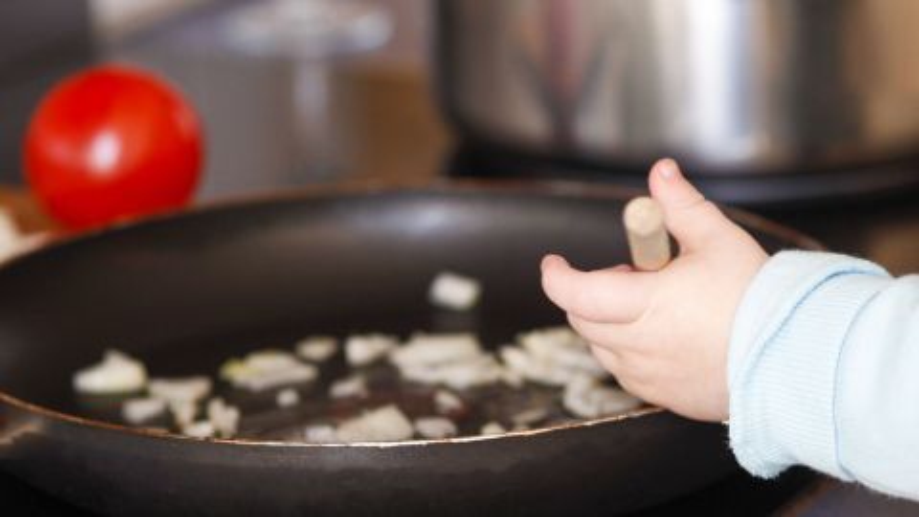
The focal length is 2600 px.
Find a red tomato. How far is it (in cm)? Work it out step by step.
Pixel: (112, 148)
Opposite edges: (25, 161), (200, 133)
Size in pixels = √((200 - 25)² + (161 - 133)²) = 177 px
Real size ≈ 7.1 cm
Distance from the camera = focal length · real size / size in pixels = 2600 · 7.1 / 177 = 104.3 cm
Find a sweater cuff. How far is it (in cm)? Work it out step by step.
Pixel: (793, 359)
Opposite edges: (764, 475), (820, 253)
Size in pixels = √((820 - 764)² + (475 - 253)²) = 229 px
Real size ≈ 6.4 cm
Distance from the camera = focal length · real size / size in pixels = 2600 · 6.4 / 229 = 72.7 cm
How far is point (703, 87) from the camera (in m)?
1.014
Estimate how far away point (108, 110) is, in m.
1.045
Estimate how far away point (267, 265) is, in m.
0.969
